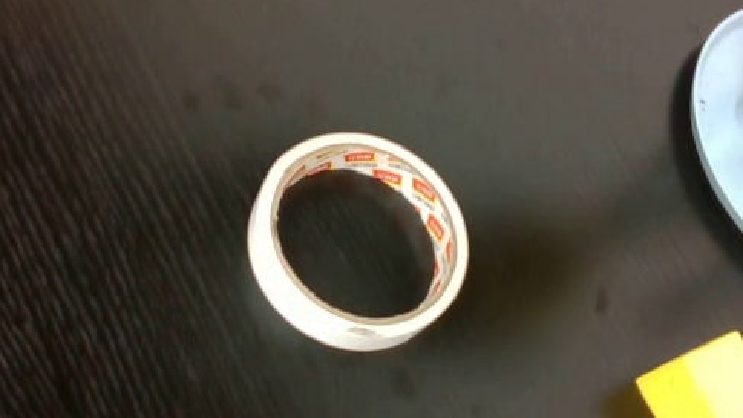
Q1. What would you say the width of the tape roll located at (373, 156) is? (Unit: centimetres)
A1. About 8.7 cm across.

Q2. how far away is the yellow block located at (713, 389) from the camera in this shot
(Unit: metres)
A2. It's roughly 0.375 m from the lens.

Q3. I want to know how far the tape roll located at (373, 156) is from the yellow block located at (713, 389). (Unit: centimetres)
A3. That's roughly 16.7 cm.

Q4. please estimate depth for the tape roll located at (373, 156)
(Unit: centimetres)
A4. 38.4 cm from the camera.

